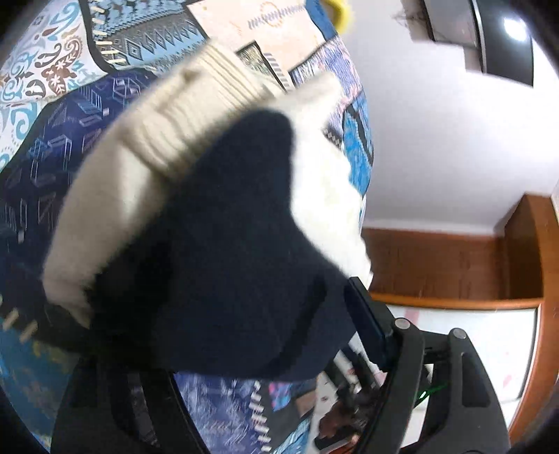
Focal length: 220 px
(1) i need the depth for the wooden cabinet at (454, 265)
Round it.
Solution: 165 centimeters
(2) Find the distance between the spot at (329, 58) and the wooden cabinet at (454, 265). Round it.
Solution: 227 centimeters
(3) From the camera's viewpoint, is the spot at (436, 240) closer in than the spot at (329, 58)? (yes/no)
Solution: no
(4) Tell me how far into the scene the spot at (453, 266) sits, measured from the camera. Round it.
Solution: 164 centimeters
(5) Checking: how far is the spot at (406, 333) from my camera right now? Round it.
Solution: 6 centimeters
(6) What's the camera depth reading for the spot at (355, 115)? Round it.
Solution: 47 centimeters
(7) Tell me how far into the scene the spot at (357, 77) sits, measured from the camera. Round it.
Solution: 44 centimeters
(8) Say the depth of the spot at (346, 88). Round it.
Solution: 42 centimeters
